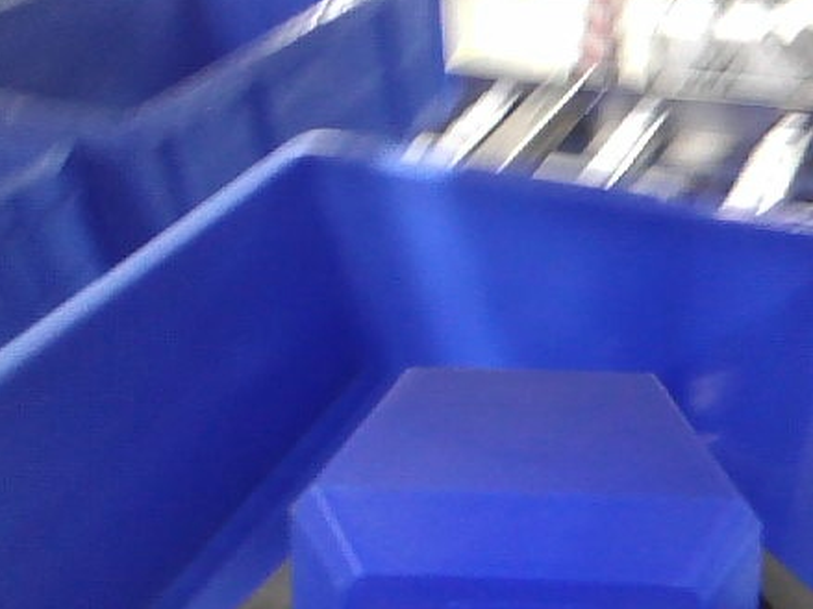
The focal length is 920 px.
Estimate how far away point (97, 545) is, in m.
0.450
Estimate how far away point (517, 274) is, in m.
0.540
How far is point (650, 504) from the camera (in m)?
0.097
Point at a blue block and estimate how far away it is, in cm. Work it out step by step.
Position in the image: (525, 528)
Endpoints: (295, 608), (756, 608)
Size in the image = 756 - 295 = 461 px
Actual size ≈ 4.8 cm
Distance from the camera = focal length × actual size / size in the image = 920 × 4.8 / 461 = 9.6 cm
